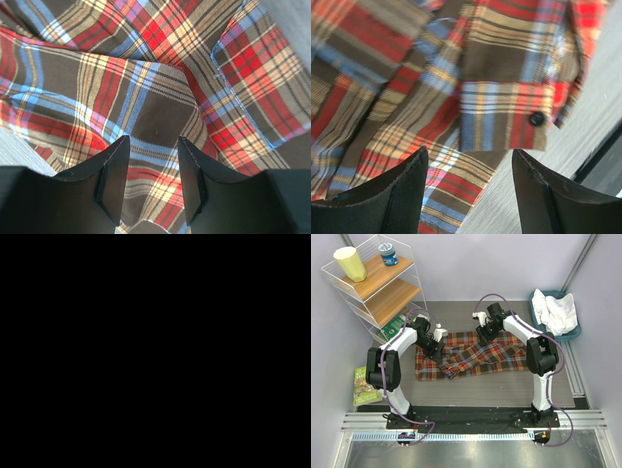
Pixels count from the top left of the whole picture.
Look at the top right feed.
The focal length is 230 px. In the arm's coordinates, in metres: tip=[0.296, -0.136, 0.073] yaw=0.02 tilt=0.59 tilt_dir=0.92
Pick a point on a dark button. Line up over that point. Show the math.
Dark button: pixel (536, 119)
Where the gripper would land: (457, 132)
Gap right in the image ≈ 0.057 m
Gap up in the image ≈ 0.008 m
Image right, in the arm's axes = (cos(yaw), sin(yaw)) = (cos(0.02), sin(0.02)) = (1.000, 0.020)
Image up, in the arm's axes = (-sin(yaw), cos(yaw)) = (-0.020, 1.000)
Move = gap right * image right + gap up * image up = 0.057 * (1.000, 0.020) + 0.008 * (-0.020, 1.000) = (0.057, 0.009) m
Target = tip + move = (0.296, -0.136) + (0.057, 0.009) = (0.353, -0.127) m
Length of the move = sqrt(0.057^2 + 0.009^2) = 0.058 m
Already lined up (within 0.02 m)? 0.058 >= 0.02, so no
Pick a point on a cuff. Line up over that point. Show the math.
Cuff: pixel (506, 115)
Where the gripper would land: (457, 132)
Gap right in the image ≈ 0.035 m
Gap up in the image ≈ 0.011 m
Image right, in the arm's axes = (cos(yaw), sin(yaw)) = (cos(0.02), sin(0.02)) = (1.000, 0.020)
Image up, in the arm's axes = (-sin(yaw), cos(yaw)) = (-0.020, 1.000)
Move = gap right * image right + gap up * image up = 0.035 * (1.000, 0.020) + 0.011 * (-0.020, 1.000) = (0.035, 0.012) m
Target = tip + move = (0.296, -0.136) + (0.035, 0.012) = (0.331, -0.124) m
Length of the move = sqrt(0.035^2 + 0.012^2) = 0.037 m
Already lined up (within 0.02 m)? 0.037 >= 0.02, so no
